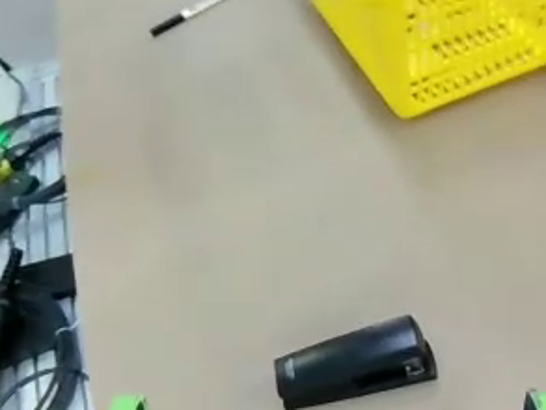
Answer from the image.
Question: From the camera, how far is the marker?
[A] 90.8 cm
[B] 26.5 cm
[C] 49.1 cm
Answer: A

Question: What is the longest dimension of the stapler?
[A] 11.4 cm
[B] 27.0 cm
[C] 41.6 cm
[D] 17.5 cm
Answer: A

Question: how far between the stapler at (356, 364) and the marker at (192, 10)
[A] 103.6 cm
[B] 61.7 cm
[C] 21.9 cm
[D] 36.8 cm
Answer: B

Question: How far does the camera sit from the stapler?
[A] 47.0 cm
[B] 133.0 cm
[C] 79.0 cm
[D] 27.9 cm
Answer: A

